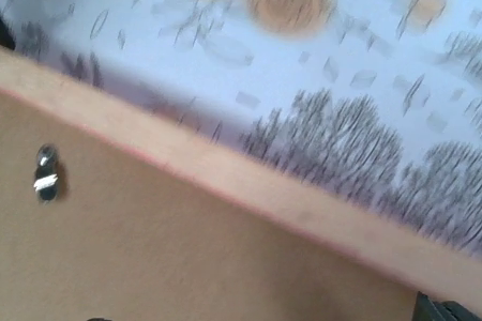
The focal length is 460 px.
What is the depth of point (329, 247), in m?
0.147
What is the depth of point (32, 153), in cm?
17.0
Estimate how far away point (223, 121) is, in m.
0.170
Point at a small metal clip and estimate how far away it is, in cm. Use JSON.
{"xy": [46, 185], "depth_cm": 16.4}
